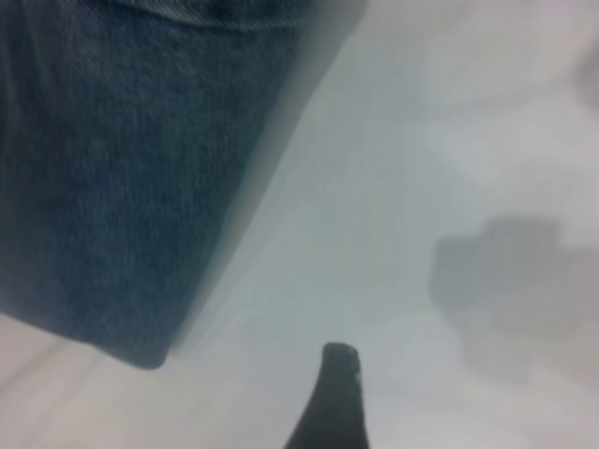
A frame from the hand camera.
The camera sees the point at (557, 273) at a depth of 173 mm.
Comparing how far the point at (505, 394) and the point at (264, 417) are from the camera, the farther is the point at (264, 417).
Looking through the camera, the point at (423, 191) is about 185 mm away.
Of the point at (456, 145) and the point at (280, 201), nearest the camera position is the point at (456, 145).
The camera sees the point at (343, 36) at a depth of 187 mm.
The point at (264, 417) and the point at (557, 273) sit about 125 mm from each other.
